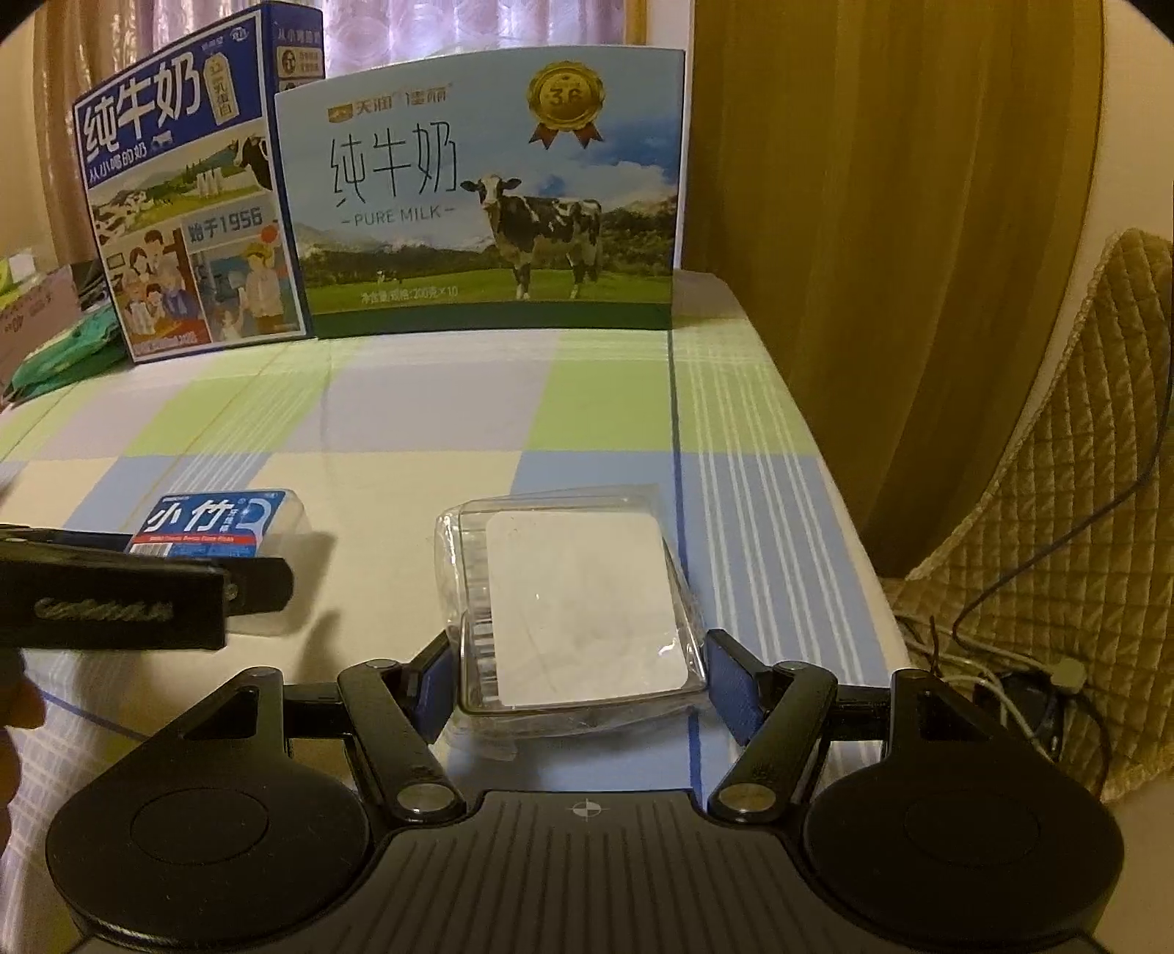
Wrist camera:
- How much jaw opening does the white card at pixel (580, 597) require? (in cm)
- 4.4 centimetres.
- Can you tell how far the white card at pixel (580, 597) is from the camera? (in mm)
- 130 millimetres.
